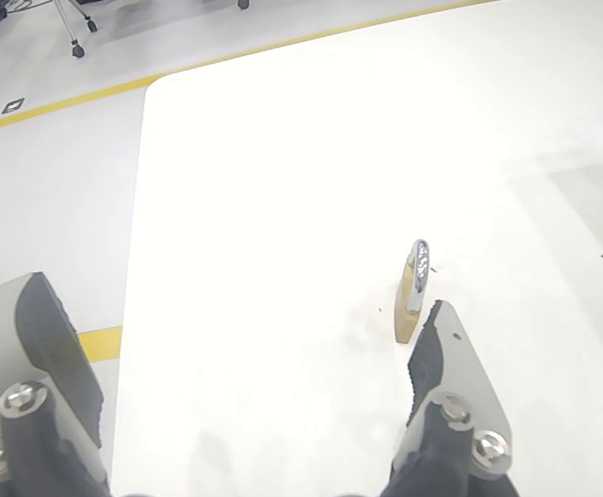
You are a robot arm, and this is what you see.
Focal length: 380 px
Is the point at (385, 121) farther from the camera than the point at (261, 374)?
yes
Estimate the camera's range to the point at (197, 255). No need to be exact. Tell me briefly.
About 291 millimetres.
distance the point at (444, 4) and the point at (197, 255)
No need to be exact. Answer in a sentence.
They're about 2209 millimetres apart.
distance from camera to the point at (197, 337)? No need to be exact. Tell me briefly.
Maybe 247 millimetres.
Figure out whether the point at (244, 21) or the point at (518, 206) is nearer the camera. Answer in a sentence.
It looks like the point at (518, 206) is nearer.
